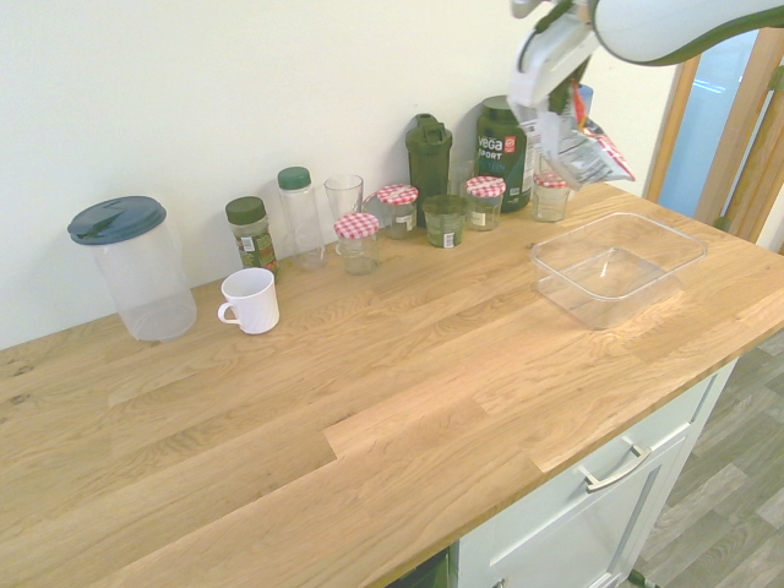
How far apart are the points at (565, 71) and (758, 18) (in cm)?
24.1
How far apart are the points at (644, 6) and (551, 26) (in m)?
0.158
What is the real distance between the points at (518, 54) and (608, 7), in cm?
15.1
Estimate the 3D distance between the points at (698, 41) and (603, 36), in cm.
6.5
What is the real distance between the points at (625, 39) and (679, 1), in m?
0.041
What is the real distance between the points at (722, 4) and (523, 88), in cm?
22.1
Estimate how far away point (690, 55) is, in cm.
34.7
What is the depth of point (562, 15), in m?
0.464
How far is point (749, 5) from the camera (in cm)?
29.7
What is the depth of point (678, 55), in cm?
34.6
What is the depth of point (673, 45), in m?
0.339
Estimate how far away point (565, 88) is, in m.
0.585
